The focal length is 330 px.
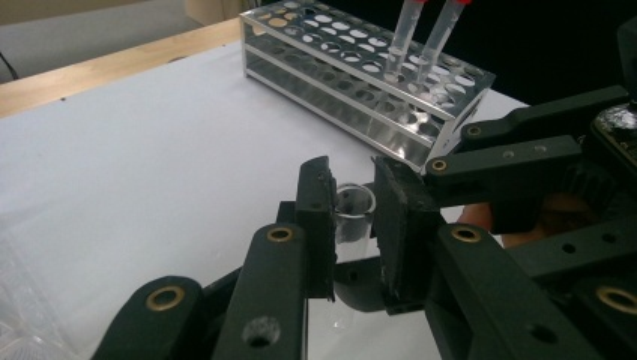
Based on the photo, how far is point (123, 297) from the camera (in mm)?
202

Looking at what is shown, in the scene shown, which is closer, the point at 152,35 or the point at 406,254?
the point at 406,254

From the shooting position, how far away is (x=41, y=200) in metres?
0.242

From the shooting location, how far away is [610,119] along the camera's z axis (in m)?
0.114

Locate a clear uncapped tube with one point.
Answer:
(353, 212)

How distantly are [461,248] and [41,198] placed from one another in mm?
295

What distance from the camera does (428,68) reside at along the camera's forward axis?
300mm

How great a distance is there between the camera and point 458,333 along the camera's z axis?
6.9 centimetres

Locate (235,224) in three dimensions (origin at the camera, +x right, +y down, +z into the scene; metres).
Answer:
(-0.063, 0.033, 0.248)

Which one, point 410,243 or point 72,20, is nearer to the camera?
point 410,243

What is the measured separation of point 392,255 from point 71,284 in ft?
0.707

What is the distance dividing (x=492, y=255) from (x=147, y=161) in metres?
0.284

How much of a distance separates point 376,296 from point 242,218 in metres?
0.170

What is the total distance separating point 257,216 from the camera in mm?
255

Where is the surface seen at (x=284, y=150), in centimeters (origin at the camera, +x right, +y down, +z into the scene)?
(-3.2, -2.8, 30.9)

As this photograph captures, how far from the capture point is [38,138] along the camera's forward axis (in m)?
0.284

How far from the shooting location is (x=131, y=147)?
29.0cm

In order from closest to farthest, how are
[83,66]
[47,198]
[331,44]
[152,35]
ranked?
[47,198], [331,44], [83,66], [152,35]
